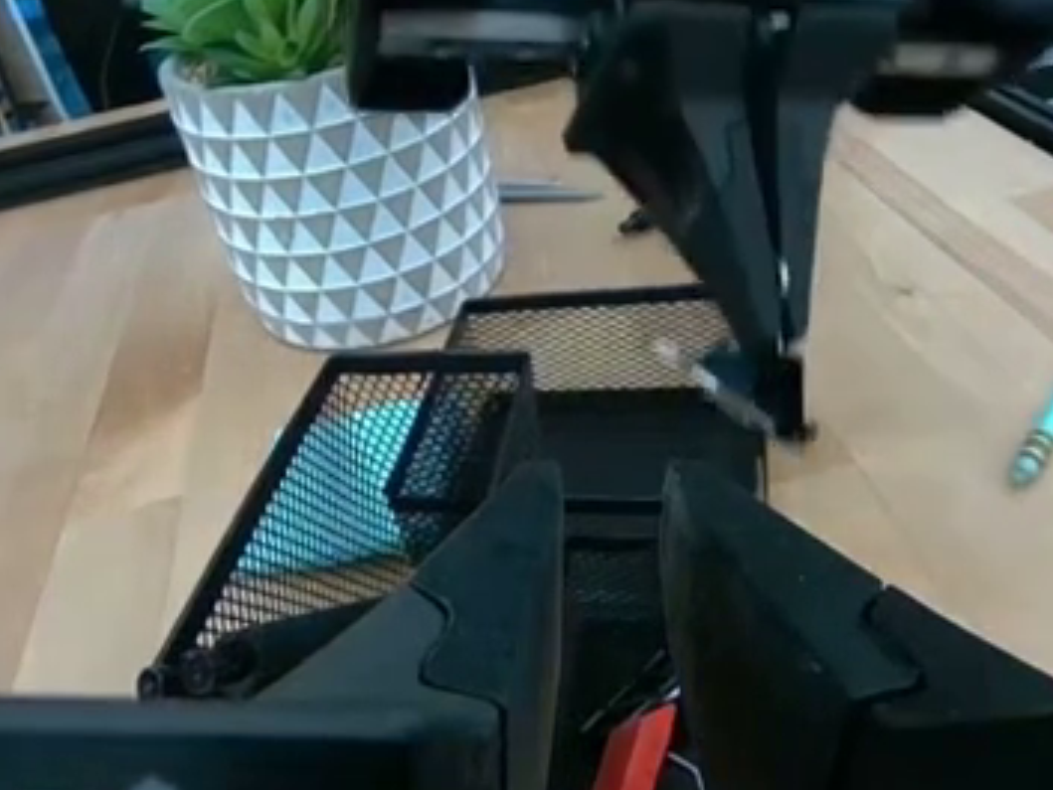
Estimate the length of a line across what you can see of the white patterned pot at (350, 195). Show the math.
Physical size ≈ 12.4 cm
Opposite edges: (210, 205), (496, 205)
Size in the image = 496 − 210 = 286 px
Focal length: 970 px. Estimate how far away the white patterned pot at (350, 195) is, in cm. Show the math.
Distance = focal length × physical size / size in the image = 970 × 12.4 / 286 = 42.1 cm
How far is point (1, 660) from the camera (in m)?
0.310
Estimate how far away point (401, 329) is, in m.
0.428
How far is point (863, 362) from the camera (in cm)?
36.3
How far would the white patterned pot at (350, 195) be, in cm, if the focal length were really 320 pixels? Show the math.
Distance = focal length × physical size / size in the image = 320 × 12.4 / 286 = 13.9 cm
